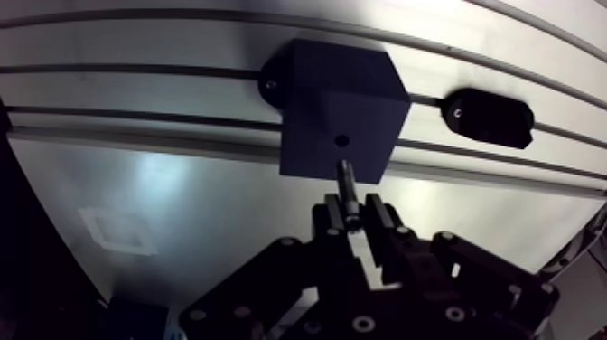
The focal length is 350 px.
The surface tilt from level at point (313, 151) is 2°.
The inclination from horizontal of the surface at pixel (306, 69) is 85°.
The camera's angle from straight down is 42°.
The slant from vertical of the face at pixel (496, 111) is 25°.
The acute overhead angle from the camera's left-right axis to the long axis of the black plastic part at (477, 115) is 5°.
